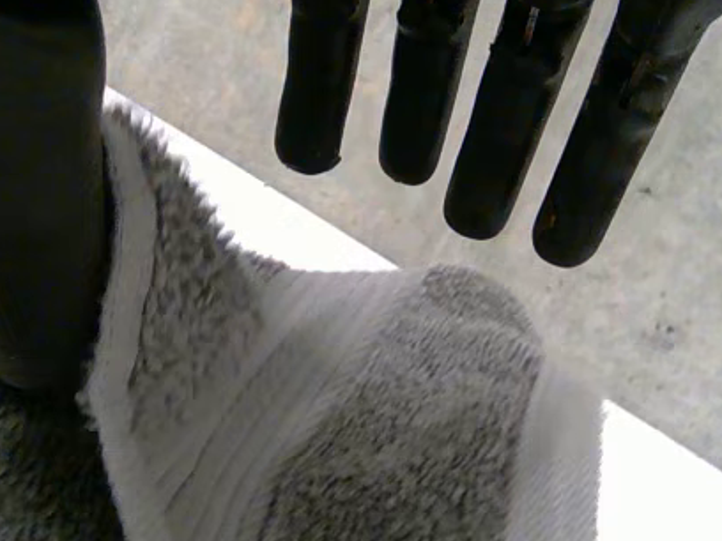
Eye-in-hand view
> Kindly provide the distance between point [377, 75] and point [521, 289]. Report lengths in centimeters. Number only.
25.3
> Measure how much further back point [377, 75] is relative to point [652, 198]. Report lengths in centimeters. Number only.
10.4
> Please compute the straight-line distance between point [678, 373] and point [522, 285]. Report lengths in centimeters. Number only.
14.8
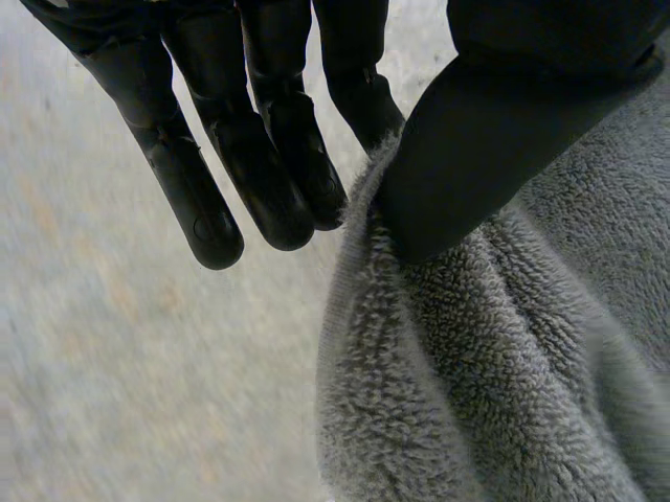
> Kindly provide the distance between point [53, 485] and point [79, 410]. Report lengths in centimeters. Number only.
10.3
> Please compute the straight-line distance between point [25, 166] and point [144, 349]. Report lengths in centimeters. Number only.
30.9
